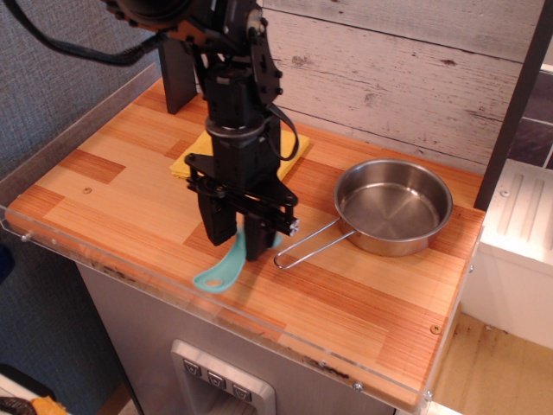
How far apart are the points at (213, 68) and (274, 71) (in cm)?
4.0
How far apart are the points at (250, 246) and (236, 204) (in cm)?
3.3
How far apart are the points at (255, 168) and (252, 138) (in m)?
0.024
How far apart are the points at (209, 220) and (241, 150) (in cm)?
7.9
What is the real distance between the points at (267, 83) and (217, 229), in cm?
13.0
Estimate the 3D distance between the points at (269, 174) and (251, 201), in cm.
2.4
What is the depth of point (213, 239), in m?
0.418
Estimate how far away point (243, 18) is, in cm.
29.6
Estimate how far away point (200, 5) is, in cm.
26.3
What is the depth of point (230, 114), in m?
0.340
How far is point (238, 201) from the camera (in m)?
0.388
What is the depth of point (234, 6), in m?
0.285
